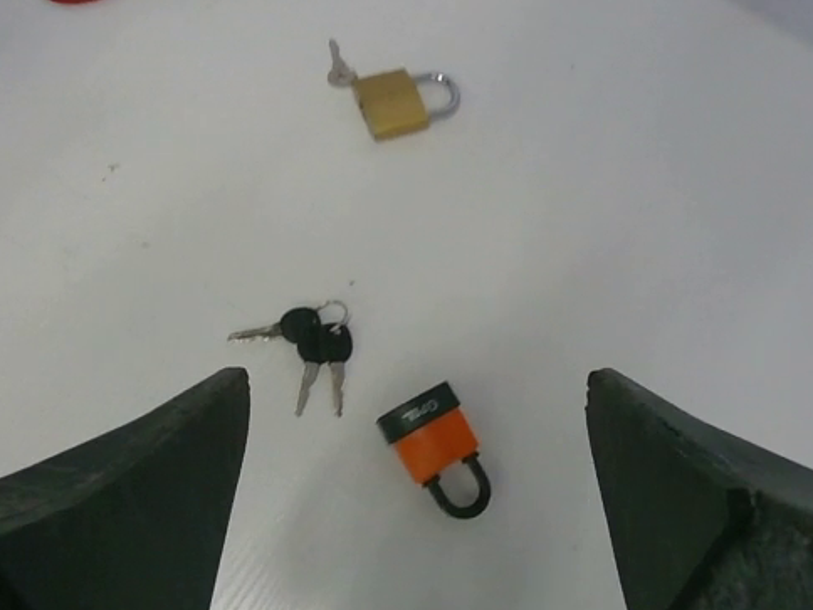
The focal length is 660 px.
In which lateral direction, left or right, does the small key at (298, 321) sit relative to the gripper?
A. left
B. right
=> A.
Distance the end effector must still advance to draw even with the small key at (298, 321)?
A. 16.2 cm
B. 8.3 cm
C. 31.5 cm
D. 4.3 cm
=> A.
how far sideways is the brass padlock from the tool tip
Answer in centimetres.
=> left by 1.9 cm
